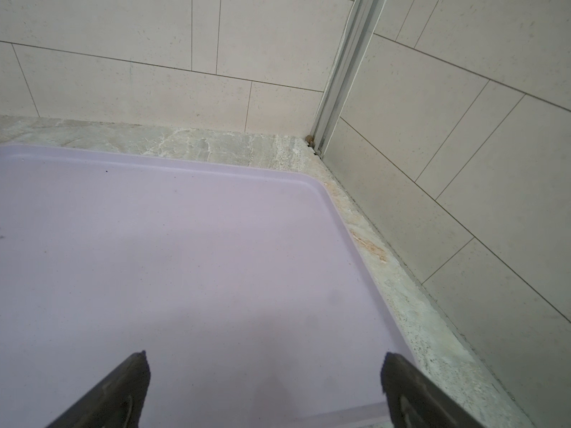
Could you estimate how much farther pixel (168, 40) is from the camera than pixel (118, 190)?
approx. 9.6 centimetres
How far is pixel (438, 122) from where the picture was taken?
approx. 32.7 centimetres
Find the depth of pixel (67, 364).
approx. 12.8 centimetres
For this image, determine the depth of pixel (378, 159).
approx. 40.9 centimetres
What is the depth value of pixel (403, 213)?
approx. 37.2 centimetres
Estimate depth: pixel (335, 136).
approx. 49.8 centimetres
